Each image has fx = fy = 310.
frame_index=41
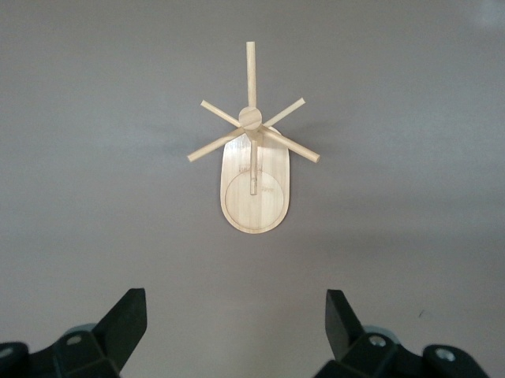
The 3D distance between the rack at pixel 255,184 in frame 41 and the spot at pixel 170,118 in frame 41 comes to 8.6in.
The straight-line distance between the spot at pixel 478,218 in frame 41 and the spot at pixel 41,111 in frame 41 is 36.0in.
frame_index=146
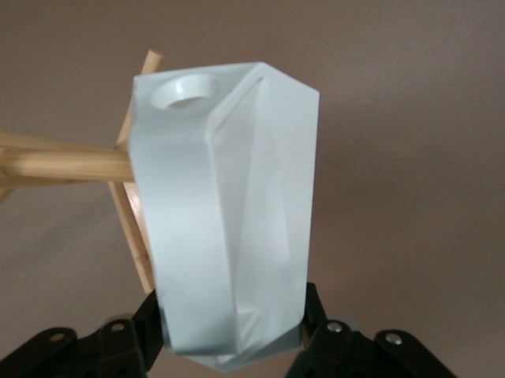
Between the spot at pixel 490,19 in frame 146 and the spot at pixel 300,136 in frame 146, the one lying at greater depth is the spot at pixel 490,19 in frame 146.
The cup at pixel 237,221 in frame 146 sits 4.2in from the camera.
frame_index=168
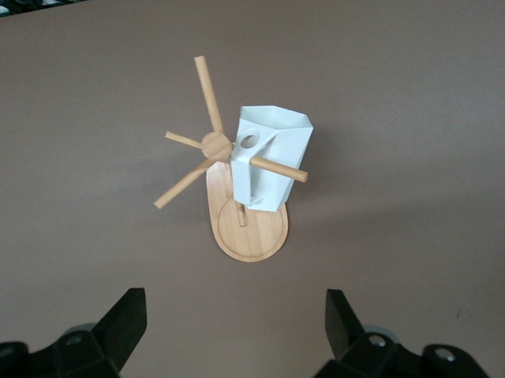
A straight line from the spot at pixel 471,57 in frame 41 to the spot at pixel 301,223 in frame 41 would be 18.1in long.
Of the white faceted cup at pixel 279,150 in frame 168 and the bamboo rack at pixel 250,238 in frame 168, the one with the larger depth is the bamboo rack.
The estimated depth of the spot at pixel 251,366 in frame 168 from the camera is 22.9in.
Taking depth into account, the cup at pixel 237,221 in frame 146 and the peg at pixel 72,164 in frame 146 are 2.3in apart.
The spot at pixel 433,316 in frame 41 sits 25.0in from the camera.
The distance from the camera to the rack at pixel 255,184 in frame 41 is 23.2in.
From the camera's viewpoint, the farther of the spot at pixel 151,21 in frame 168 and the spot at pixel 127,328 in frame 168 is the spot at pixel 151,21 in frame 168.
